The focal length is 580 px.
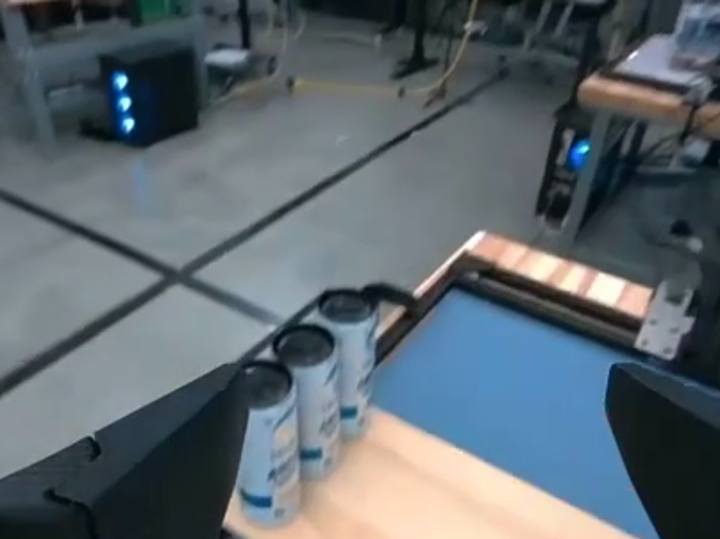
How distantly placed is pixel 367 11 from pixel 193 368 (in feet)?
14.846

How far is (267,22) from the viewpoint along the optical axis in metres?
4.955

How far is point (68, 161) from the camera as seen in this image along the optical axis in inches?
120.42

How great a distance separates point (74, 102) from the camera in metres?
3.129

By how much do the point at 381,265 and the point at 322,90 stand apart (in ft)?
7.791

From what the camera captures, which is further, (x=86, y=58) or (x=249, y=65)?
(x=249, y=65)

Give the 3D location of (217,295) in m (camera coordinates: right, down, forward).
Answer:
(-0.523, 0.096, 2.135)

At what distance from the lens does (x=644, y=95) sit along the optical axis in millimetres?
1899

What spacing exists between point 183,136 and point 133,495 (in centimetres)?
360.2

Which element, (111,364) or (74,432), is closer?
(74,432)

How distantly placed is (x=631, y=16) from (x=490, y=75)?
1.221 metres

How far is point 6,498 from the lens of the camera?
0.196 ft

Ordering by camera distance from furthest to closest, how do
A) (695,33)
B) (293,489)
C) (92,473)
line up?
(695,33), (293,489), (92,473)

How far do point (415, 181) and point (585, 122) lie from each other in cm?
87.7

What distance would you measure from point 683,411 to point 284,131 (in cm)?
362.1

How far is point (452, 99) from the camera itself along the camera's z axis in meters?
4.303

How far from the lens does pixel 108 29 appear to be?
10.300 feet

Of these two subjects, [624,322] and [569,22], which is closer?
[624,322]

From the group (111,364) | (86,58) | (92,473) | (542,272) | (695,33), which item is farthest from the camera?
(86,58)

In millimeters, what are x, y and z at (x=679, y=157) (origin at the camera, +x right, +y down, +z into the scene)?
(1773, -618, 3163)

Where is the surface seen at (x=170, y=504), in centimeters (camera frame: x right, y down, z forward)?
(-2.5, 3.1, 7.5)

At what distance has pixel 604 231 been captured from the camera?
274.4 cm

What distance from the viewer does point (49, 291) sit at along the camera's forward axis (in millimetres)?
2107
